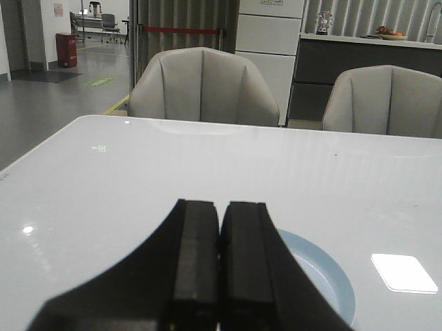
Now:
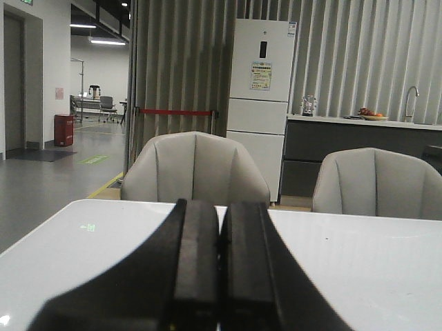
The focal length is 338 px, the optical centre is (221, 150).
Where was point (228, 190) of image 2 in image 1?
[237, 108]
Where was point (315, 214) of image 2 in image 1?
[324, 132]
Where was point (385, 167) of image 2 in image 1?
[402, 84]
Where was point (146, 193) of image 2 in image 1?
[153, 111]
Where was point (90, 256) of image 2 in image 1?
[100, 166]
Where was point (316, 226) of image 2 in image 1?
[325, 143]
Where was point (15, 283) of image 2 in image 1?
[28, 189]
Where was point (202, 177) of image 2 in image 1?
[209, 95]
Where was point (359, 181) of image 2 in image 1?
[373, 99]
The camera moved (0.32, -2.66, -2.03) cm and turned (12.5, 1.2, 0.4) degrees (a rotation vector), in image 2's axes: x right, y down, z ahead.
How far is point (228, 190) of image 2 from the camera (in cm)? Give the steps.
In image 1: (237, 108)
Lens distortion: small
With the camera's turn undone = (237, 108) rotated by (-12.5, -1.2, -0.4) degrees = (230, 182)
Parallax in y = 182 - 190 = -8 px, too small to triangulate
Depth by eye ≈ 117.7 cm
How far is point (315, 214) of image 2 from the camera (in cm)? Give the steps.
In image 1: (324, 132)
Lens distortion: small
With the camera's turn undone = (324, 132) rotated by (-12.5, -1.2, -0.4) degrees = (318, 205)
Parallax in y = 205 - 214 = -9 px, too small to triangulate
Depth by eye ≈ 93.8 cm
